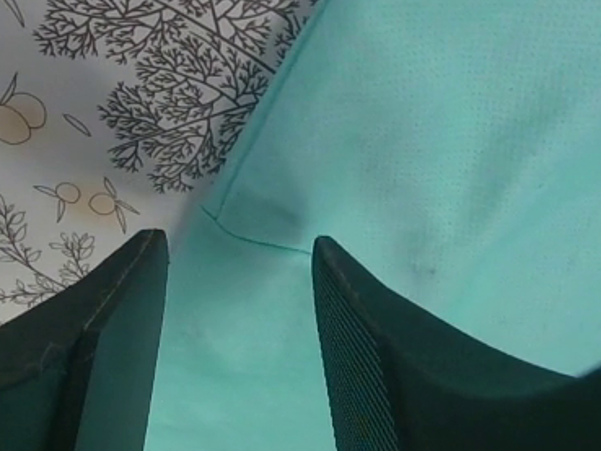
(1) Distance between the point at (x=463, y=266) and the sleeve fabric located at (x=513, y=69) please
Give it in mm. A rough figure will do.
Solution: Roughly 57 millimetres
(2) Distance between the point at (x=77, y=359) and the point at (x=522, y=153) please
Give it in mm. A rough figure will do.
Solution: Roughly 119 millimetres
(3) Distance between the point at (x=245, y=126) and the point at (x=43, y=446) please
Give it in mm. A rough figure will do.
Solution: Roughly 100 millimetres
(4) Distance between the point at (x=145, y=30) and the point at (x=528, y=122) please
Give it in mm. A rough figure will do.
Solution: Roughly 91 millimetres
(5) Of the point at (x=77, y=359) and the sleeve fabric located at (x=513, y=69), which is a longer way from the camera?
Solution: The sleeve fabric located at (x=513, y=69)
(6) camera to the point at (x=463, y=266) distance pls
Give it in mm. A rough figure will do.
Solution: Roughly 179 millimetres
